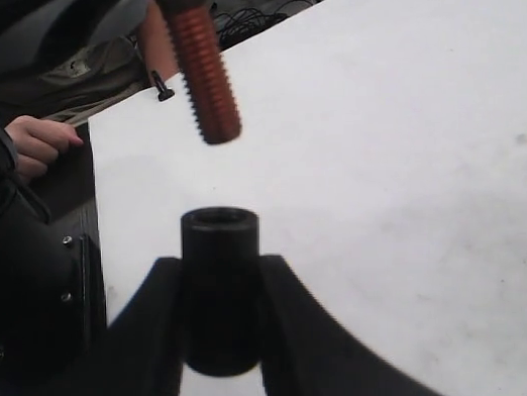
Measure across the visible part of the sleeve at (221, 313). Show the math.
Real size ≈ 3.8 cm
Edge pixels: (221, 207), (221, 376)
Apparent size = 376 − 207 = 169 px
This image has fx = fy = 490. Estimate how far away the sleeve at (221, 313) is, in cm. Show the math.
Distance = focal length × real size / apparent size = 490 × 3.8 / 169 = 11.0 cm
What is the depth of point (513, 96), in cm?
38.9
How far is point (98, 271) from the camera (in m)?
0.415
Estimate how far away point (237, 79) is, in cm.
60.6
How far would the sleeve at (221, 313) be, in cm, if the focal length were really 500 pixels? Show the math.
Distance = focal length × real size / apparent size = 500 × 3.8 / 169 = 11.2 cm
